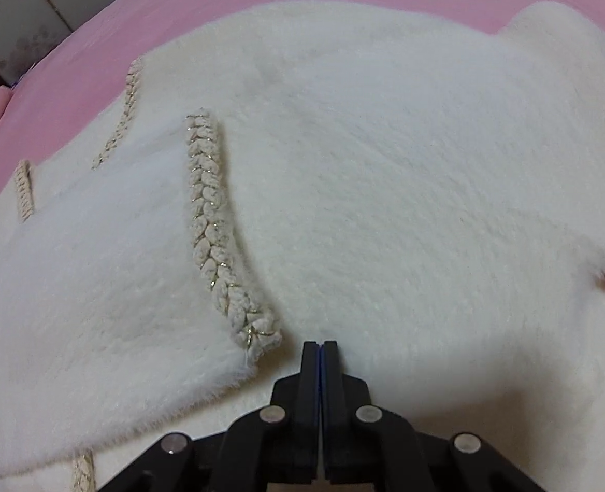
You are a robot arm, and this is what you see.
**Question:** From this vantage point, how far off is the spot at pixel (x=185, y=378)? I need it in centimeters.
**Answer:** about 10.5 cm

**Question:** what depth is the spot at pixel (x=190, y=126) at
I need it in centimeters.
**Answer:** about 16.3 cm

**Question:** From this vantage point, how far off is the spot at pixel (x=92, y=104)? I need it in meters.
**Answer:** about 0.282 m

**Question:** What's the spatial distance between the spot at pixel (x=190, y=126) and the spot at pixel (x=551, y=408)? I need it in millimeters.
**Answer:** about 213 mm

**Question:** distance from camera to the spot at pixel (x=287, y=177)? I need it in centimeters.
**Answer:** about 13.4 cm

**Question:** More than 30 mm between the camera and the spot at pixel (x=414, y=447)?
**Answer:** yep

